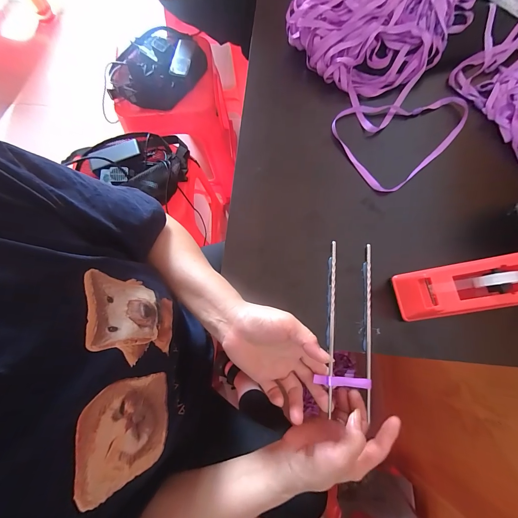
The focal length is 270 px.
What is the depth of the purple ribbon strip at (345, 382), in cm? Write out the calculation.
Endpoints: (313, 380), (371, 385)
Physical span ≈ 7.1 cm
Span in pixels = √((371 − 313)² + (385 − 380)²) = 58 px
Distance = focal length × physical span ÷ span in pixels = 270 × 7.1 ÷ 58 = 33.1 cm
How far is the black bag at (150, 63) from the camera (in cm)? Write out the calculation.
Endpoints: (109, 68), (207, 68)
Physical span ≈ 27.9 cm
Span in pixels = 207 − 109 = 98 px
Distance = focal length × physical span ÷ span in pixels = 270 × 27.9 ÷ 98 = 76.9 cm
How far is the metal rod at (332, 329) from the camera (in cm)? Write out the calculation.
Endpoints: (333, 240), (328, 418)
Physical span ≈ 23.4 cm
Span in pixels = √((333 − 328)² + (418 − 240)²) = 178 px
Distance = focal length × physical span ÷ span in pixels = 270 × 23.4 ÷ 178 = 35.5 cm
